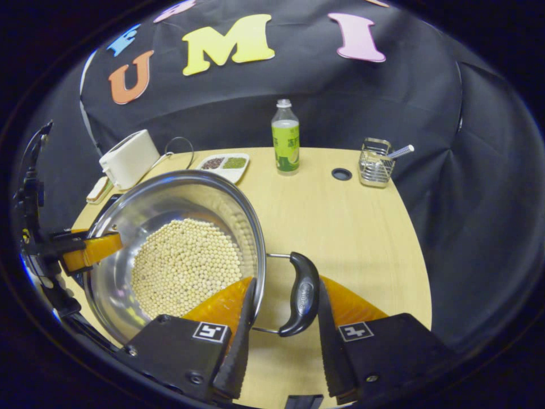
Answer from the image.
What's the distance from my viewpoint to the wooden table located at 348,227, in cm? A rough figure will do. 33 centimeters
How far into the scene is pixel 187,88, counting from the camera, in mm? 513 millimeters
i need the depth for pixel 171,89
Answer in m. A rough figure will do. 0.51 meters
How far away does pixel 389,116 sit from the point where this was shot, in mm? 501 millimeters
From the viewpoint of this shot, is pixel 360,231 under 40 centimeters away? yes
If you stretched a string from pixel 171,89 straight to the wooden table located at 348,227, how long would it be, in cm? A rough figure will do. 83 centimeters
